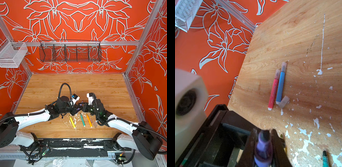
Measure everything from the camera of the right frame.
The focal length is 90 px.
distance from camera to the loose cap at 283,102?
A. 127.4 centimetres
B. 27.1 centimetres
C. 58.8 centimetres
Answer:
B
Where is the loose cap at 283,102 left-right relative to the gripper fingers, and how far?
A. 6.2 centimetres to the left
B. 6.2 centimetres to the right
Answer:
B
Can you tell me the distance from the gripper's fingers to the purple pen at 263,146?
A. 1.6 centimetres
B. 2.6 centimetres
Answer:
B
